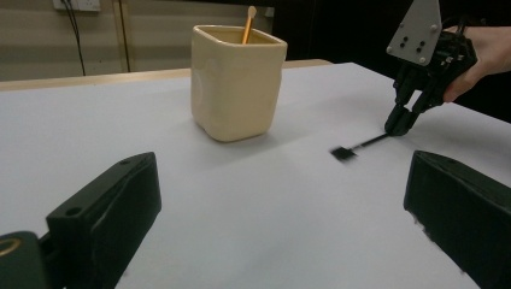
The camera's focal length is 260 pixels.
Give an estimate of the distance between the brush located at column 252, row 11 and the cream square cup located at column 236, row 69. No need to be exact.
4 inches

The cream square cup located at column 236, row 69: how wide? No need to be exact.
4 inches

Which is closer to where the photo was taken from, the cream square cup located at column 236, row 69 or the brush located at column 252, row 11?
the cream square cup

